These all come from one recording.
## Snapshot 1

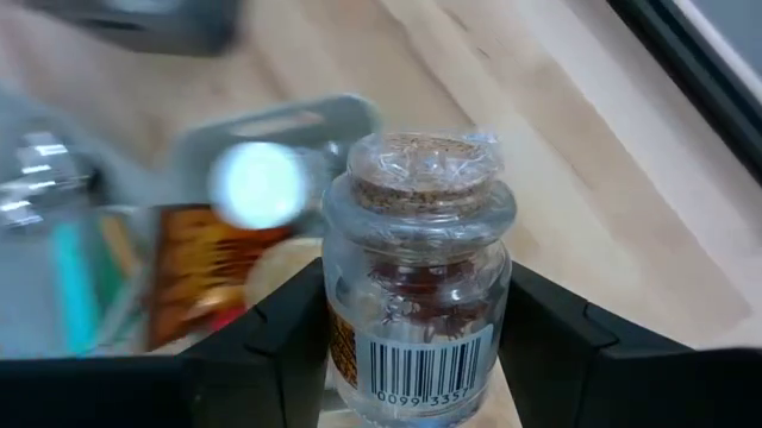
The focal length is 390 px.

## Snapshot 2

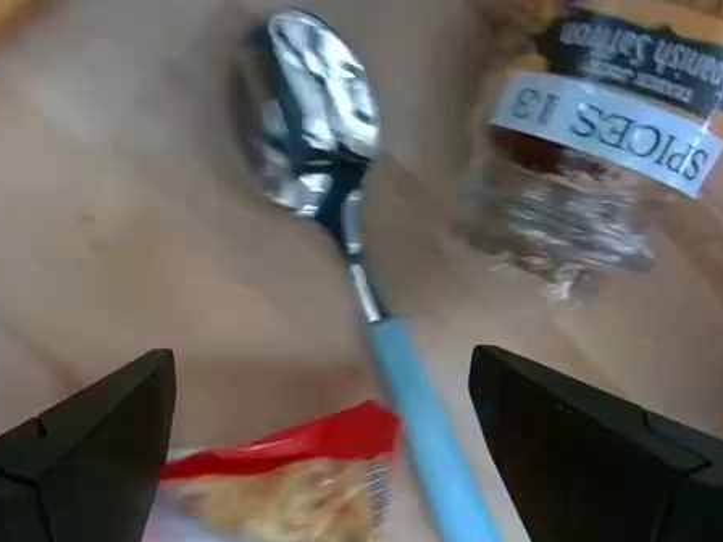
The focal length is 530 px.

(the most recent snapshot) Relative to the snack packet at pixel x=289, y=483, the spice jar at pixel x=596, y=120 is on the right in the image.
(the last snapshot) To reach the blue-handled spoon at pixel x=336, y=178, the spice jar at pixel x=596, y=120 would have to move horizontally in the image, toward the left.
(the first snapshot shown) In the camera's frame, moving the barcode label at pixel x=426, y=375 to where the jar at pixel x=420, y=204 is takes 0.2 centimeters left, 3.3 centimeters up and 0.6 centimeters back.
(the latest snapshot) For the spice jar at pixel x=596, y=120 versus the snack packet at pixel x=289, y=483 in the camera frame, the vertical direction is up.
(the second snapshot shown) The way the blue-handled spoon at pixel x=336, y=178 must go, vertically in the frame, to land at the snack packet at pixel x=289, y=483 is down.
